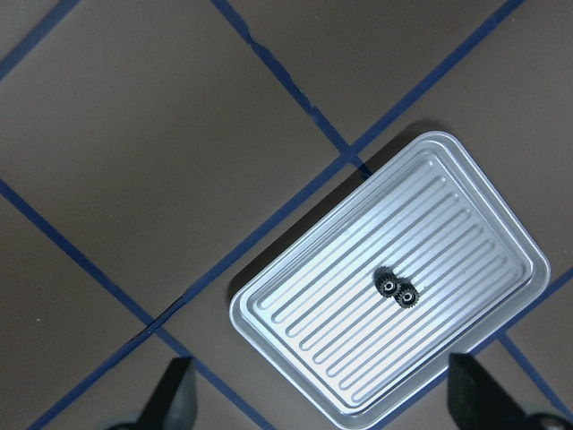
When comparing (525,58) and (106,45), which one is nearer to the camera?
(106,45)

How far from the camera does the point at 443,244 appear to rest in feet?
1.277

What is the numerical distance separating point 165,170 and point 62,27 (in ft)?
0.451

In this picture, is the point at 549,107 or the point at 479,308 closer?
the point at 549,107

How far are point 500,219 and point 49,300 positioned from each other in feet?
1.395

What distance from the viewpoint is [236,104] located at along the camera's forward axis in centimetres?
35.1

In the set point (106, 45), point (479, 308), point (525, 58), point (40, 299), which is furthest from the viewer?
point (479, 308)

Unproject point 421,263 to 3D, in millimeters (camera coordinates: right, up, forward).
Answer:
(123, -49, 392)

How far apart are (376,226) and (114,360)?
28.1 cm

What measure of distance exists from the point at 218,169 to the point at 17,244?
192 millimetres

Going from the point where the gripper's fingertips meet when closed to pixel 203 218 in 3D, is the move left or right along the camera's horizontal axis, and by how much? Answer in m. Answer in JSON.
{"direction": "left", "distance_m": 0.090}

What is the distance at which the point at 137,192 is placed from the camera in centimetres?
36.3

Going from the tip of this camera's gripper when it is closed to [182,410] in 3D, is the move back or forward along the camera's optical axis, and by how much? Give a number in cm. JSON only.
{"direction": "back", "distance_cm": 3.3}

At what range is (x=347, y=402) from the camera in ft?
1.387

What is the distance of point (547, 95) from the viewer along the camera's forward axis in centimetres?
36.5

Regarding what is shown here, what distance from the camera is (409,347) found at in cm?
41.2

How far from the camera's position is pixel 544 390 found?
435 mm

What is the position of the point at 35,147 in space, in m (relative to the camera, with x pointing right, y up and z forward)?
(-0.217, 0.055, 0.349)

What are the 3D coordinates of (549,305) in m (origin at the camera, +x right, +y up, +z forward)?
(0.257, -0.093, 0.412)

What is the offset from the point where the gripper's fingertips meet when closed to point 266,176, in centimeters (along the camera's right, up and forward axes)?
(-3.3, 9.2, 20.6)

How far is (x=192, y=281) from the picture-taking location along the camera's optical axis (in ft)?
1.261

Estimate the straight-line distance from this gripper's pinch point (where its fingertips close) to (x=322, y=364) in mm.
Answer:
268

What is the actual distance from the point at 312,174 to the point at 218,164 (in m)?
0.083

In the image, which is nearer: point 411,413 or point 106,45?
point 106,45

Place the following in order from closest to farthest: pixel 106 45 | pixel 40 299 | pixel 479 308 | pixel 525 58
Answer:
pixel 106 45 < pixel 525 58 < pixel 40 299 < pixel 479 308

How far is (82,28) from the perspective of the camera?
0.331m

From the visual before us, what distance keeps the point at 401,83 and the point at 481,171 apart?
0.107 metres
